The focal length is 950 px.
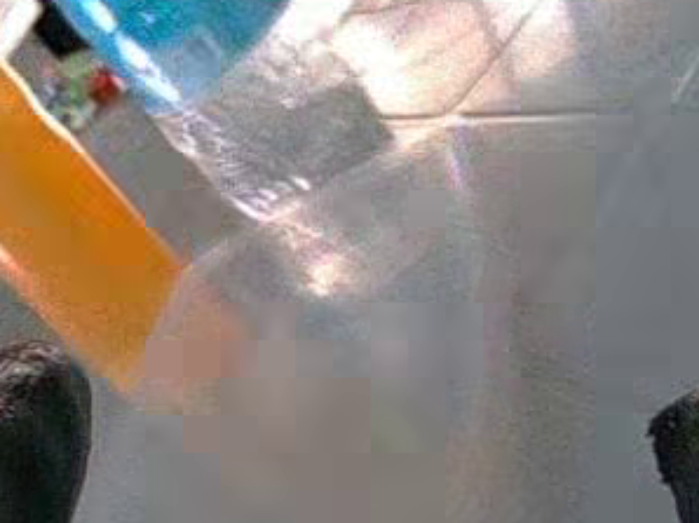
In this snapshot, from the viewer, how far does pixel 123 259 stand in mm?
323

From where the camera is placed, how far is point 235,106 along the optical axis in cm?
29.4

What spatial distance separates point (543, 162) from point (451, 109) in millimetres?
90

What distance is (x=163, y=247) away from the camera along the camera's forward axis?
0.336m

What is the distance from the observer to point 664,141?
280 millimetres

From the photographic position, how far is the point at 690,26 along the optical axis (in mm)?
327

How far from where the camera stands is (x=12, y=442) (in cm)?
7.9

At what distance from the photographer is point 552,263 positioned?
263 millimetres

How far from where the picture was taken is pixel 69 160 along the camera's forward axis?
0.314 m

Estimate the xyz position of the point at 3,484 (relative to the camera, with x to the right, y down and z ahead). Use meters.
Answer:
(-0.029, 0.019, 0.075)

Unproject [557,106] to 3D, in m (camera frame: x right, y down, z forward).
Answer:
(0.072, -0.053, 0.339)

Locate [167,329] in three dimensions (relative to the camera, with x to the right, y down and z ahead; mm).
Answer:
(-65, 25, 331)

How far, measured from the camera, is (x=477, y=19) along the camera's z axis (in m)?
0.461
